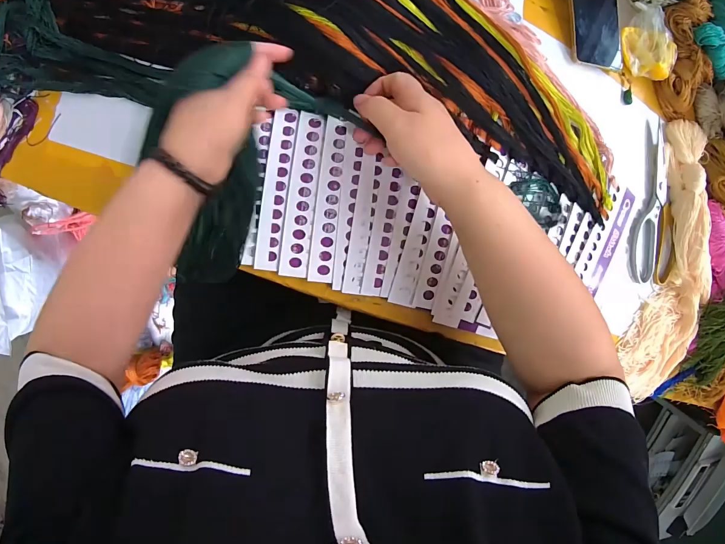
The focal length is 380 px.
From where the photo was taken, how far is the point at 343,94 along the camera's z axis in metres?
0.33

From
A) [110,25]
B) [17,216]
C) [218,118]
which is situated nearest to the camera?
[218,118]

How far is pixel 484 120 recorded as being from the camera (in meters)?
0.34

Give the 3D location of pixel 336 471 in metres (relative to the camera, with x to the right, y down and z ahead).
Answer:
(-0.014, 0.121, 0.205)

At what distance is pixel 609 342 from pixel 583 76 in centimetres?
32.0

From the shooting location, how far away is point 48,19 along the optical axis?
25.3 centimetres

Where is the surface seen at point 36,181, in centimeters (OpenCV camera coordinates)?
(-39.9, -11.0, 32.4)

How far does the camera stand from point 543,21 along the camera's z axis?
1.123ft

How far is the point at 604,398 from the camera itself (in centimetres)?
24.0

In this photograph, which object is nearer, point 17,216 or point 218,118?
point 218,118

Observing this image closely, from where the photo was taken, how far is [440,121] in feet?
0.91

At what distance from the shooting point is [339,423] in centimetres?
22.6

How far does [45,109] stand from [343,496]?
51.6 centimetres

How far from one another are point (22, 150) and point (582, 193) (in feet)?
2.24

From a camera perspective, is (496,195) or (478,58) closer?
(496,195)

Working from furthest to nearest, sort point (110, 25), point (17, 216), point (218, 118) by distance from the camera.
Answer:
point (17, 216) > point (110, 25) > point (218, 118)

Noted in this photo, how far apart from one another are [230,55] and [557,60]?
0.37m

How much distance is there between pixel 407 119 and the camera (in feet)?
0.89

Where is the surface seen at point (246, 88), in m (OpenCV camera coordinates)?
(-0.090, -0.145, 0.262)

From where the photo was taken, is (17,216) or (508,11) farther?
(17,216)

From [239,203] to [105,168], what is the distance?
0.591ft

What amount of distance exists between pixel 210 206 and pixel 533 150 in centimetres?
32.7

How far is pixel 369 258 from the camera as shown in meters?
0.37
